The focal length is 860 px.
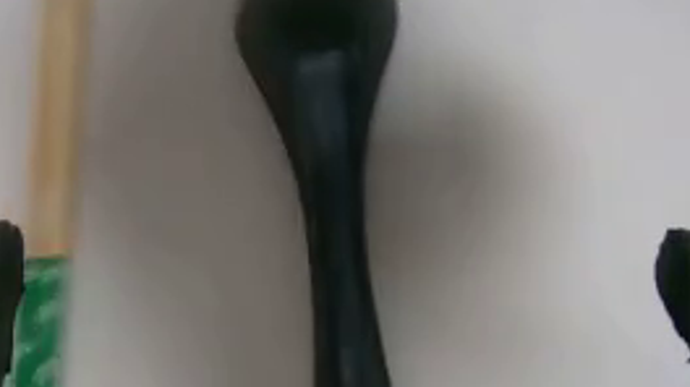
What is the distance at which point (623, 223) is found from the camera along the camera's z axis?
262mm

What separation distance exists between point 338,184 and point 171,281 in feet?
0.20

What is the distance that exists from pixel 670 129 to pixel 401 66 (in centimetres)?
8.2

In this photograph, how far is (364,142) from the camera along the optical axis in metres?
0.25

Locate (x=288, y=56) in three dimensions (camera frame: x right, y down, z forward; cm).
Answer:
(-1.6, -3.7, 24.1)

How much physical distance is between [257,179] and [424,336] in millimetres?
69

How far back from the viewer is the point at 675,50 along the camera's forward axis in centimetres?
26.9

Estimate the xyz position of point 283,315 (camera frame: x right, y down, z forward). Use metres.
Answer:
(-0.019, 0.037, 0.255)

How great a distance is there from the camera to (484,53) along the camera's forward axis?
26.9 centimetres

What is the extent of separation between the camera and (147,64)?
0.874ft

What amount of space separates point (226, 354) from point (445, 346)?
2.57 inches

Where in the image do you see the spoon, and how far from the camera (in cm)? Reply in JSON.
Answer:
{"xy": [330, 220], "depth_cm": 24.2}

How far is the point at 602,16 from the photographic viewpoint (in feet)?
0.89

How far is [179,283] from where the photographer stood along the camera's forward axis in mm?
256

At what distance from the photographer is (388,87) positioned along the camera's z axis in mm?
267
